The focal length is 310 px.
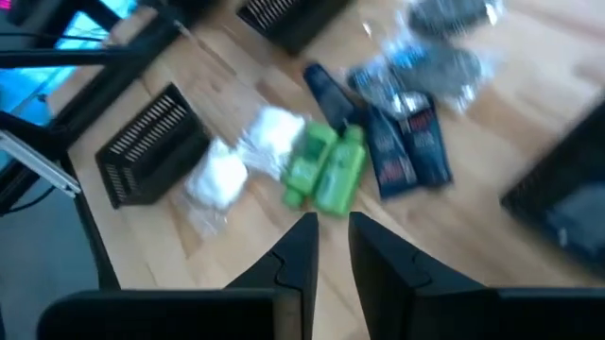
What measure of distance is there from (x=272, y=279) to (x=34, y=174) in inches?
27.90

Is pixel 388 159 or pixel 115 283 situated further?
pixel 115 283

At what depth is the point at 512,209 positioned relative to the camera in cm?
26.5

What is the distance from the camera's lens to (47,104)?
628mm

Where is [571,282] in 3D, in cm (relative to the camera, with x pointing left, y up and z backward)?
(-21.5, -9.2, -24.7)

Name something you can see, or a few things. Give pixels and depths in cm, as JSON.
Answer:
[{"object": "dark blue tubes", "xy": [409, 145], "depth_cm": 31.3}, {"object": "green bottles", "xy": [328, 172], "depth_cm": 33.2}, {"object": "white packets", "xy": [240, 161], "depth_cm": 38.7}, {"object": "black basket", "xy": [151, 146], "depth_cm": 46.7}]

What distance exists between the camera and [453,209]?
29.7 centimetres

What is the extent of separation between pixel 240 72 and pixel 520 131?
372 mm

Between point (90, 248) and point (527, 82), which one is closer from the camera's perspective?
point (527, 82)

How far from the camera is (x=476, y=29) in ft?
1.151

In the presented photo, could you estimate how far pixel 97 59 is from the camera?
0.495 metres

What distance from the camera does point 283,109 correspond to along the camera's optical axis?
412 millimetres

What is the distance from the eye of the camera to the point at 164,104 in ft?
1.455

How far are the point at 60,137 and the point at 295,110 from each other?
0.451 m

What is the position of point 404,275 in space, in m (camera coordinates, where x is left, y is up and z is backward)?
(-0.020, -0.021, -0.062)

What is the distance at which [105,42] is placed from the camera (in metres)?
0.642

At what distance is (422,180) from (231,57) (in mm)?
355

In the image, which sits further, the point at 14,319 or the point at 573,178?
the point at 14,319
